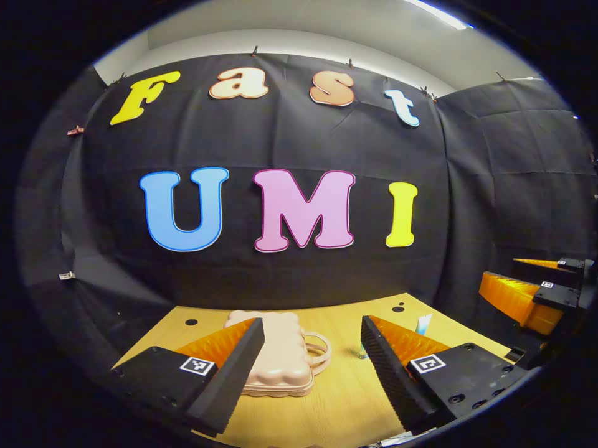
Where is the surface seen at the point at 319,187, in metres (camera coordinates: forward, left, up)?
(0.717, -0.072, 0.150)

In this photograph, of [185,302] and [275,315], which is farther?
[185,302]

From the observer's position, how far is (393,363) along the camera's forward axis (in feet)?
0.228

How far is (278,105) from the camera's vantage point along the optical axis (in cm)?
65.8

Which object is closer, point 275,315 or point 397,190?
point 275,315

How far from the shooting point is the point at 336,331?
59.9 cm

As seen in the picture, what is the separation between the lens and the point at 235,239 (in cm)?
70.1

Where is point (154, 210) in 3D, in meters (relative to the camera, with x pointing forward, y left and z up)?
(0.619, 0.552, 0.060)

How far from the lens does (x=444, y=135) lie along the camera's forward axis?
86.8cm

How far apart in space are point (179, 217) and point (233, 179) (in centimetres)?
25.9

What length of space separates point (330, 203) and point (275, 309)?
1.766ft

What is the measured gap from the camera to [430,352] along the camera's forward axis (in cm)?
6.9

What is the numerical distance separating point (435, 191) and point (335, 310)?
801mm

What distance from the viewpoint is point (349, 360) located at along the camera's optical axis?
16.91 inches

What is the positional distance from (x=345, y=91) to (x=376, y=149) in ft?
1.214

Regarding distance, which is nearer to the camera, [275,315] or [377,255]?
[275,315]

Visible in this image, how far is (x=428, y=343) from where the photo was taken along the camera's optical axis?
0.080m

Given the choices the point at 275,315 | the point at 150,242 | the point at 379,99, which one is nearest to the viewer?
the point at 275,315

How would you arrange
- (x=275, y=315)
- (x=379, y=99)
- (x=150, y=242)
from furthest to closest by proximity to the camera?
(x=379, y=99)
(x=150, y=242)
(x=275, y=315)

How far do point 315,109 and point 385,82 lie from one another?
0.544m

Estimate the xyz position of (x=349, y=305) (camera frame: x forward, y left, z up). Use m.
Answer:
(0.792, -0.212, -0.401)

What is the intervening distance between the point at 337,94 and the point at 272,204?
2.110 ft

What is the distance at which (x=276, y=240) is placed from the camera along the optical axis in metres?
0.722
